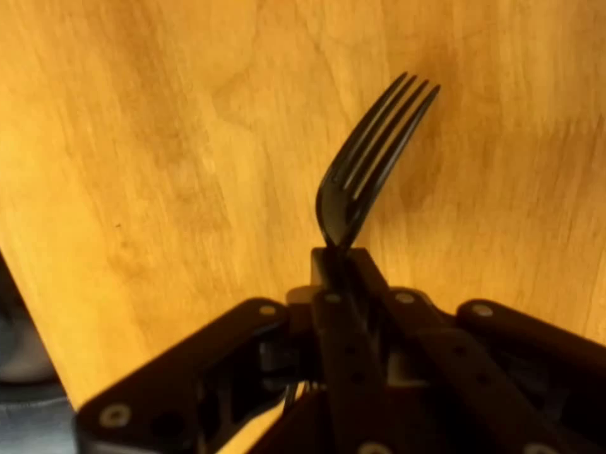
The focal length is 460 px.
What's the real length of the dark fork located at (336, 211), longest dimension in cm? Roughly is fine. Don't use digits.
Answer: Seven centimetres
